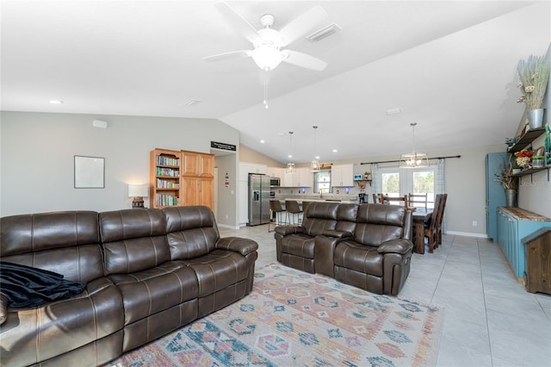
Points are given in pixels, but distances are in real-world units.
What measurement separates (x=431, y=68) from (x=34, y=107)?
6279mm

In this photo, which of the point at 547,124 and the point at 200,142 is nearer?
the point at 547,124

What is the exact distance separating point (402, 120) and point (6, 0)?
5.99 meters

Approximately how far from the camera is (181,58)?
9.12 ft

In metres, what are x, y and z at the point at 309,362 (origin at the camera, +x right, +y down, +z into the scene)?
(0.25, 1.32, 1.74)

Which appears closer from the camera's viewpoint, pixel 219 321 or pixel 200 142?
pixel 219 321

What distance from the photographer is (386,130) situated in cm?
590

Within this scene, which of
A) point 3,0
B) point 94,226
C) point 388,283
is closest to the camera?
point 3,0

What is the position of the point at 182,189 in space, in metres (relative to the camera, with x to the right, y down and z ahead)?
(-2.23, 0.15, 5.62)

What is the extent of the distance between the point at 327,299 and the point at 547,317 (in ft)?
6.82

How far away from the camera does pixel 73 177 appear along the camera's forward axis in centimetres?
439

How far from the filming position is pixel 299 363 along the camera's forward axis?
1.72 meters

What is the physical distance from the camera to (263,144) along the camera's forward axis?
8.17 metres

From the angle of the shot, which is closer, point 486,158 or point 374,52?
point 374,52

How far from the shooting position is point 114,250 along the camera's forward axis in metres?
2.29

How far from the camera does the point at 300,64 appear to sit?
2.34 metres

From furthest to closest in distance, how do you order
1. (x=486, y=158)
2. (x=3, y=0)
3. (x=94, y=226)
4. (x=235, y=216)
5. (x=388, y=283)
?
(x=235, y=216), (x=486, y=158), (x=388, y=283), (x=94, y=226), (x=3, y=0)

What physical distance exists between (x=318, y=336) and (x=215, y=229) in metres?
1.78

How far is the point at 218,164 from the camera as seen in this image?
26.1ft

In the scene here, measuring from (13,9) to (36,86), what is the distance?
1.74 meters

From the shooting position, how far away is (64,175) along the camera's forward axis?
430 cm

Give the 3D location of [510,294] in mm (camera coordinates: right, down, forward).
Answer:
(2764, 1303, 2770)

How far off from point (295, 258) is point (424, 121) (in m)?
4.24
